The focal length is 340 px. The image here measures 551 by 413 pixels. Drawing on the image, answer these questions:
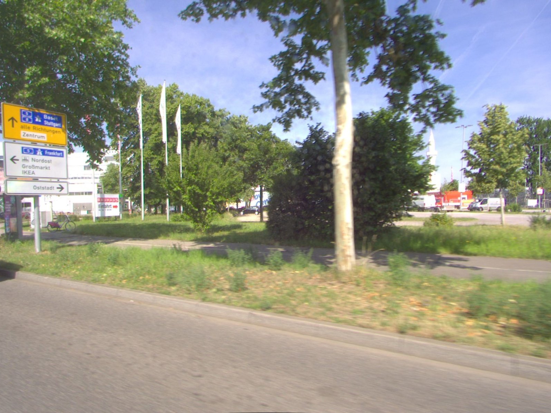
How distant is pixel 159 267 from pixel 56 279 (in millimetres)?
2178

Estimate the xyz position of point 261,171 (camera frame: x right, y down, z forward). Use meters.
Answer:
(-0.95, -2.32, 23.23)

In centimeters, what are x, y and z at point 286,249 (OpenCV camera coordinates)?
(39, 151, 1244)

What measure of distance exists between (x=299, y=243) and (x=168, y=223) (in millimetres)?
17099

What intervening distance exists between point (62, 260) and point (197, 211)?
29.8 ft

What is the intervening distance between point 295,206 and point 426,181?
17.0 ft

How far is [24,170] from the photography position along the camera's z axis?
11.3 meters

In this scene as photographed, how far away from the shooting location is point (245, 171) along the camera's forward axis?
23.5 metres

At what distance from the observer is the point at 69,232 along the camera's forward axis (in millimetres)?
21236

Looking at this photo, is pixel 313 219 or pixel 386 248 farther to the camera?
pixel 313 219

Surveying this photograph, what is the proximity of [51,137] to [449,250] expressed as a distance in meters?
14.2

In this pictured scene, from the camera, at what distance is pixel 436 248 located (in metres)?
11.0

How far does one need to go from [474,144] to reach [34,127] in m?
20.1

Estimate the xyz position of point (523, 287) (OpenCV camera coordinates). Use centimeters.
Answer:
(437, 138, 608)

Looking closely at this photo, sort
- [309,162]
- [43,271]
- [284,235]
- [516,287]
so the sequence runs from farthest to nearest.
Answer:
1. [284,235]
2. [309,162]
3. [43,271]
4. [516,287]

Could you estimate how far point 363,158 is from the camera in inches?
497

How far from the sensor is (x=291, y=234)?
14.7 meters

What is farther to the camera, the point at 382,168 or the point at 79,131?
the point at 79,131

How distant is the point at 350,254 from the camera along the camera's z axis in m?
5.98

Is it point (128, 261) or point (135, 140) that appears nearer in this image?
point (128, 261)

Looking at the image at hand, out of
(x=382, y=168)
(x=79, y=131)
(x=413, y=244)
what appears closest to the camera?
(x=413, y=244)

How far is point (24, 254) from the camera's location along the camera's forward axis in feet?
35.6

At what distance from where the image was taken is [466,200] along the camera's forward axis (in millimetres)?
71161
